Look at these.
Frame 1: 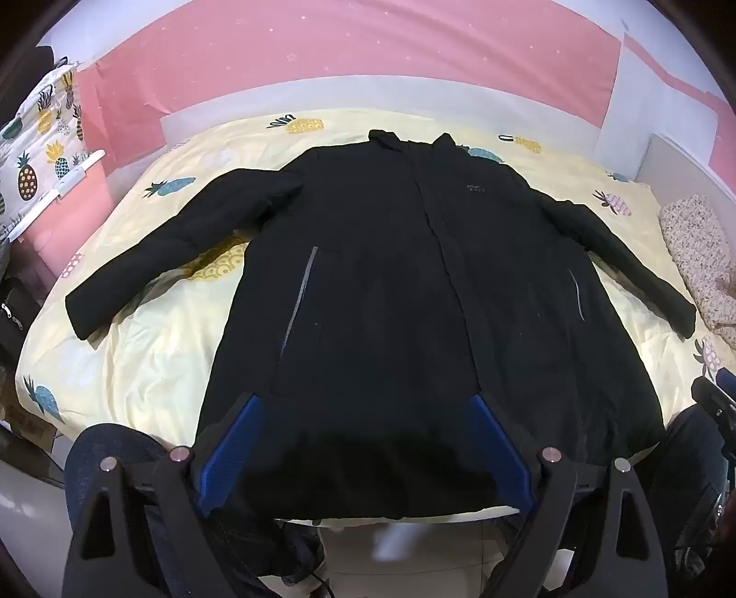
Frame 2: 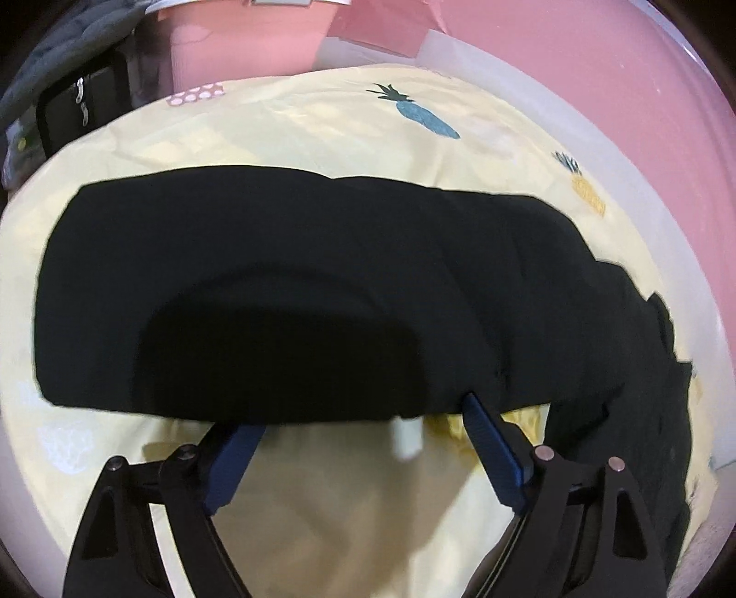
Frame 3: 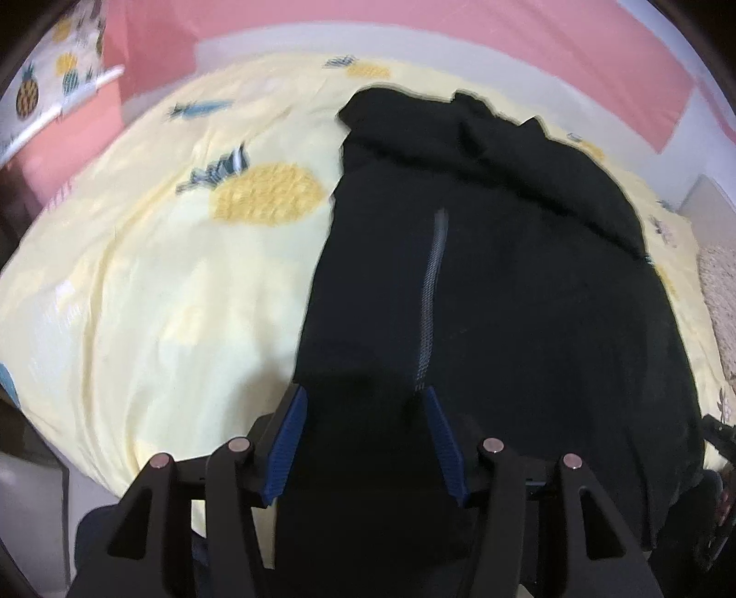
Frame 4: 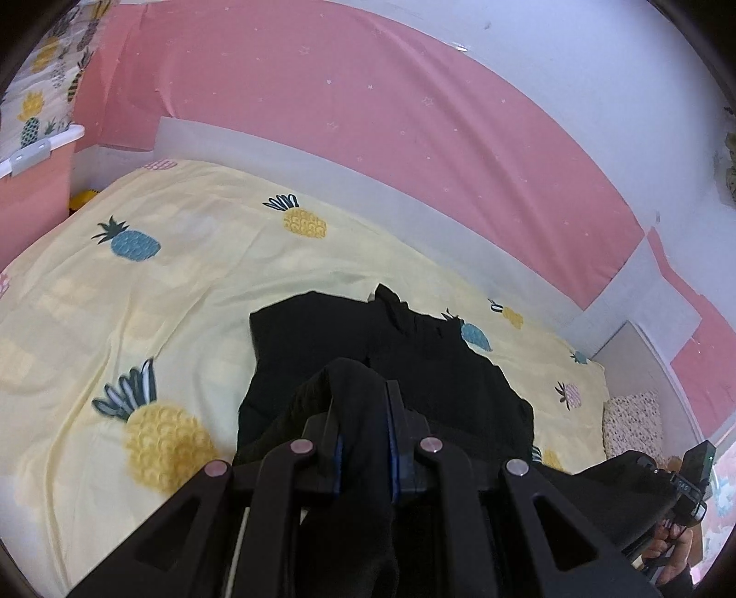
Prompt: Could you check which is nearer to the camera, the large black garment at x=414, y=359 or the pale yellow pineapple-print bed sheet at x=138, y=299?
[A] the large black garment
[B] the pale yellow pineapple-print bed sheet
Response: [B]

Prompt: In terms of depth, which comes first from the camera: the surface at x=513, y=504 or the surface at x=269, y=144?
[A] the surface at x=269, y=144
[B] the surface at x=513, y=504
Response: [B]

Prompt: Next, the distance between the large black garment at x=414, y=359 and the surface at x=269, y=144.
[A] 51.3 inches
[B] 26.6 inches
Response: [B]

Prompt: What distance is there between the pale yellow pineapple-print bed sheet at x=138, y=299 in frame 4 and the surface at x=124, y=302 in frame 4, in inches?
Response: 1.0 inches

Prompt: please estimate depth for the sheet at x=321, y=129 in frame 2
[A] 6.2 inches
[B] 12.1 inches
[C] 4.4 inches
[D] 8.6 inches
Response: [D]

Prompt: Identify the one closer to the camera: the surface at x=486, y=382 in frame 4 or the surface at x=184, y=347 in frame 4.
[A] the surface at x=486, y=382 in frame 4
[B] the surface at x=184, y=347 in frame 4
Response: [B]

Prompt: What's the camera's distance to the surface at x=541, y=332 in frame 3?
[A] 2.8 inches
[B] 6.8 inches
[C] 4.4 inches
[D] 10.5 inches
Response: [B]

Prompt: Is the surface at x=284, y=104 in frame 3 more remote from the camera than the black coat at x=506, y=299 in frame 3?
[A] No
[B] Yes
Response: [B]

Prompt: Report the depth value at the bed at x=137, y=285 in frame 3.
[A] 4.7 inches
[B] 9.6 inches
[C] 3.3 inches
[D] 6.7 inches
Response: [D]

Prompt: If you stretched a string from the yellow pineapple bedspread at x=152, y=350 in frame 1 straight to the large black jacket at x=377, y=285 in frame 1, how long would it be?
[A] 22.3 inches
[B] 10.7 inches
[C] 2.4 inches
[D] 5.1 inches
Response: [B]

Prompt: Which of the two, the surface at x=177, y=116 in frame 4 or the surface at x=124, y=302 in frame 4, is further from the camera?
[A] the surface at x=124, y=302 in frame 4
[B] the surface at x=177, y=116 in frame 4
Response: [B]

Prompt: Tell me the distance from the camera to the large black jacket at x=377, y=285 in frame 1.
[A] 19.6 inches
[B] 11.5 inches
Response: [B]

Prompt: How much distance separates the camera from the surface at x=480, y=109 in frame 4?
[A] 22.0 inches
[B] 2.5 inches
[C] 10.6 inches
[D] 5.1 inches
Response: [A]

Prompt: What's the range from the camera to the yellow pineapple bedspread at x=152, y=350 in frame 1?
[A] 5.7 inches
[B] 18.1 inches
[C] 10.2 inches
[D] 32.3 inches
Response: [C]

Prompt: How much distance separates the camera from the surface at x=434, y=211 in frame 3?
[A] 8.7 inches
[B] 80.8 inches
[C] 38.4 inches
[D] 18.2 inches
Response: [A]

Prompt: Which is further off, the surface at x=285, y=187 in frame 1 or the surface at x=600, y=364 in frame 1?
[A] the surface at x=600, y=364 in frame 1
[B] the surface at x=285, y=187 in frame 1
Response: [B]

